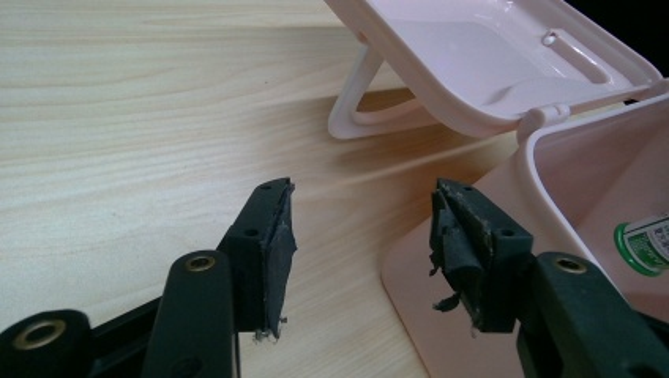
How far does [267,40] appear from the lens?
0.29m

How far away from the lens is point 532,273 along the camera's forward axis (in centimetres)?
7.1

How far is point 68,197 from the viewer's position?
0.18m

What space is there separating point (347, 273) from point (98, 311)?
132 millimetres

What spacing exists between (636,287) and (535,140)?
24.3 centimetres

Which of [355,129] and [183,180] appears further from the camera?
[355,129]

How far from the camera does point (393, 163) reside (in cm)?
27.5

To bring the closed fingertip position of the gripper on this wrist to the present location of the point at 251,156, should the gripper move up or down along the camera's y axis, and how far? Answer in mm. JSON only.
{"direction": "up", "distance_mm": 29}

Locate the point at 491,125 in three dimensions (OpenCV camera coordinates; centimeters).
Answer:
(6.5, -2.7, 14.2)

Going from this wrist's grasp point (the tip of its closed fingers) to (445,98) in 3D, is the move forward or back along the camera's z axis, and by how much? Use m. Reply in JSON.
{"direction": "forward", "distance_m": 0.026}

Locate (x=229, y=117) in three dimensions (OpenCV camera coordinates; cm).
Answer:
(-7.3, -5.0, 24.0)

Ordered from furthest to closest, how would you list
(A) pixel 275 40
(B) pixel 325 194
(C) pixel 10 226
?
(A) pixel 275 40, (B) pixel 325 194, (C) pixel 10 226

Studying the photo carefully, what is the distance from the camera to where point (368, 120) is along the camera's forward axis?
23.8 cm

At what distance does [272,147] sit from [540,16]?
0.815 feet

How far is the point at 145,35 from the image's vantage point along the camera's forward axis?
24.8cm

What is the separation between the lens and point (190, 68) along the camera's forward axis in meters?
0.25

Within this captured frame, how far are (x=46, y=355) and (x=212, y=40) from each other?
0.875ft

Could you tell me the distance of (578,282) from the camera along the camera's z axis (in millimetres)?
63

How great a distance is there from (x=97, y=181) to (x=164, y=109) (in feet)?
0.21

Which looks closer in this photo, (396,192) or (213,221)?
(213,221)

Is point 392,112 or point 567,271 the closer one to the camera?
point 567,271

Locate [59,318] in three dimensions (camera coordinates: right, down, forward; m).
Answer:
(-0.046, 0.022, 0.057)

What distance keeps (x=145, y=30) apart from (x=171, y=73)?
0.04 m

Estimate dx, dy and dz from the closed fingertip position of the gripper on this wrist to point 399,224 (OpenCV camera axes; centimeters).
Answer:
(3.8, 1.8, 13.4)

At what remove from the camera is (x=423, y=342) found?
0.20 meters

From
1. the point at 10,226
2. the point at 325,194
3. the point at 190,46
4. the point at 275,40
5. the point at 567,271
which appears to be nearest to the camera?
the point at 567,271

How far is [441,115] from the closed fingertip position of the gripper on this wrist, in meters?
0.06
